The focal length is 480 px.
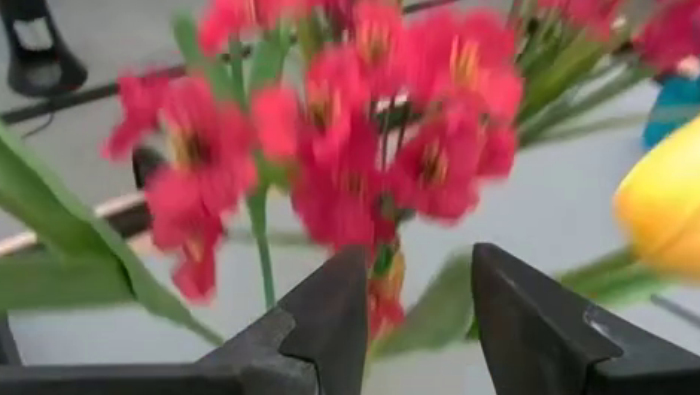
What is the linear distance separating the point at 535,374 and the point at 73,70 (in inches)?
80.98

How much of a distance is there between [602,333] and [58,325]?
1.263 ft

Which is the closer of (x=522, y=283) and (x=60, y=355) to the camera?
(x=522, y=283)

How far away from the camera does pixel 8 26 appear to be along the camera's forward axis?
1654 millimetres

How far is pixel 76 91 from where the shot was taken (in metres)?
1.778

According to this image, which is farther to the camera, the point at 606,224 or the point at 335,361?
the point at 606,224

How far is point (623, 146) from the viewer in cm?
60.2

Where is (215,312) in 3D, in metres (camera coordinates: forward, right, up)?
(0.380, -0.103, -0.088)

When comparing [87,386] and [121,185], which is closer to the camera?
[87,386]

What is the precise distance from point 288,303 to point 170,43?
2212mm

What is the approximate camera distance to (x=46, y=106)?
1.709 metres

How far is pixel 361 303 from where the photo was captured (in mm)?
88

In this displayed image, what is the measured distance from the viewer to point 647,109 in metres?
0.666

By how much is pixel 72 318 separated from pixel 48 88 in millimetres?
1679

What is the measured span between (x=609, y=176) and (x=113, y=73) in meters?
1.839

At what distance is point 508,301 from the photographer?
0.082 metres

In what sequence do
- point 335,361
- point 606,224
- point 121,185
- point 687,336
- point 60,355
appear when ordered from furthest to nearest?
point 121,185, point 606,224, point 687,336, point 60,355, point 335,361

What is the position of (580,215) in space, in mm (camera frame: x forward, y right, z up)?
(509, 250, -19)

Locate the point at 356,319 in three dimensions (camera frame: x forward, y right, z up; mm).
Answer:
(84, 1, -21)

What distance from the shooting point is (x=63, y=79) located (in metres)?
1.755

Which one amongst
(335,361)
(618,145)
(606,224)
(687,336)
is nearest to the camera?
(335,361)

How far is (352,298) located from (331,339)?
15 millimetres

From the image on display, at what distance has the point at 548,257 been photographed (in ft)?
1.529
